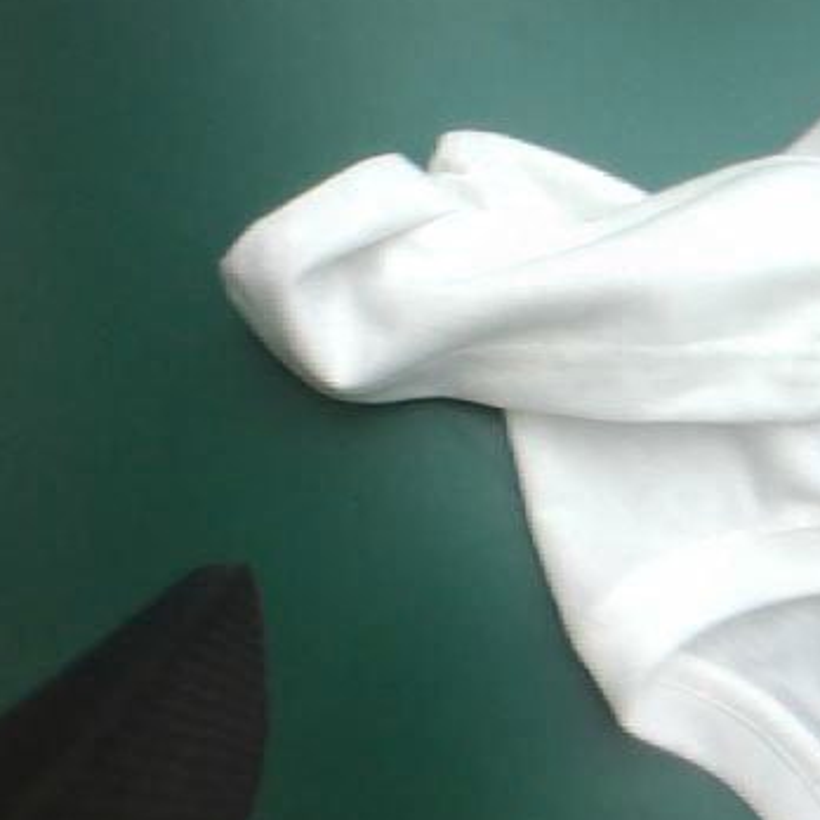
Tell me which way, left or right, the TCP should go for the collar located at (774, 587). Format: JSON
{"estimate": "right"}

Is the crumpled sleeve located at (538, 283) less than 0.31 meters from where the fingers end? Format: JSON
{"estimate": true}

Would the hand remain short of the collar located at (774, 587) following a 0.082 meters forward move along its axis? Format: JSON
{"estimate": true}

